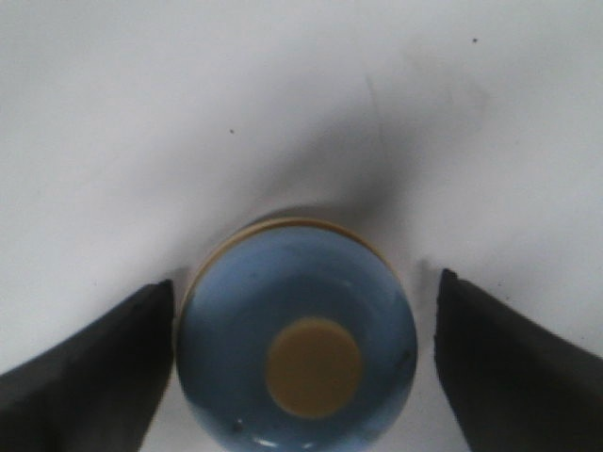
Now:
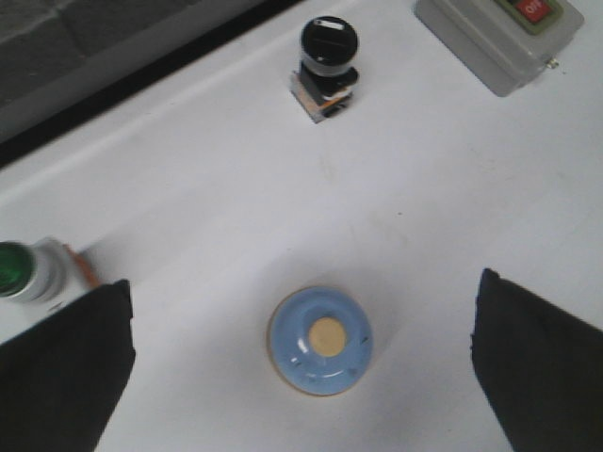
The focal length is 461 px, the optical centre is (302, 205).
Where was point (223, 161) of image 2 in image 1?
out of view
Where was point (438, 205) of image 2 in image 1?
[554, 28]
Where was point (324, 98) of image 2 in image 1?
out of view
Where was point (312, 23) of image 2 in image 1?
out of view
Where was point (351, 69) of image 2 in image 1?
out of view
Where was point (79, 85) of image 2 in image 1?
out of view
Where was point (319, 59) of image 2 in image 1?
out of view
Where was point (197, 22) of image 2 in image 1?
out of view
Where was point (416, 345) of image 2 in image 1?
hidden
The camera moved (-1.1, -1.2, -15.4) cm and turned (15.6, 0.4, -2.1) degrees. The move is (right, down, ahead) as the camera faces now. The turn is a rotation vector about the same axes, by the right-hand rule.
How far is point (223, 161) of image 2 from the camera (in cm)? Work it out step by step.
In image 1: out of view, so can't triangulate
Depth by eye ≈ 31.1 cm
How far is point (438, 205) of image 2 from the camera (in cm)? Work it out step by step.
In image 1: (554, 28)
Lens distortion: small
Corrected for the turn = (554, 28) rotated by (-15.6, -0.4, 2.1) degrees = (539, 170)
Disparity in x = 539 - 438 = 101 px
Pixels from centre = 539 - 302 = 237 px
Depth = (focal length · move right - pixels from centre · move ahead) / disparity = (461 · (-1.1) - 237 · (-15.4)) / 101 = (-507.1 - (-3649.8)) / 101 = 3142.7 / 101 = 31.1 cm
